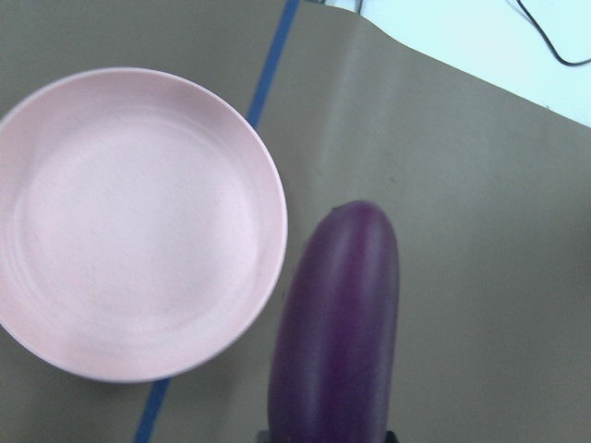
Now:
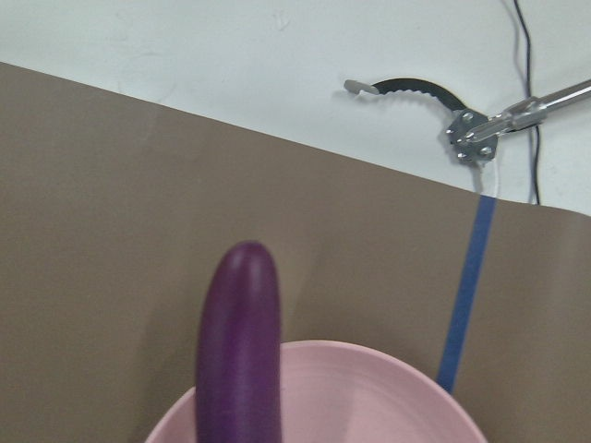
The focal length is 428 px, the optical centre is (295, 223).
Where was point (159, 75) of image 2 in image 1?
out of view
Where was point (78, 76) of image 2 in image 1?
out of view
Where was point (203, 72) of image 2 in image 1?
out of view
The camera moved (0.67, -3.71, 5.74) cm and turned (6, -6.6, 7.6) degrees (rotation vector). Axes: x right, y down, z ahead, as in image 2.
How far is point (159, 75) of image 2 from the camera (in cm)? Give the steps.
Match in image 1: out of view, so can't triangulate
Depth by eye ≈ 43.2 cm
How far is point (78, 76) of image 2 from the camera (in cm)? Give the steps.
Match in image 1: out of view, so can't triangulate
Depth by eye ≈ 43.5 cm
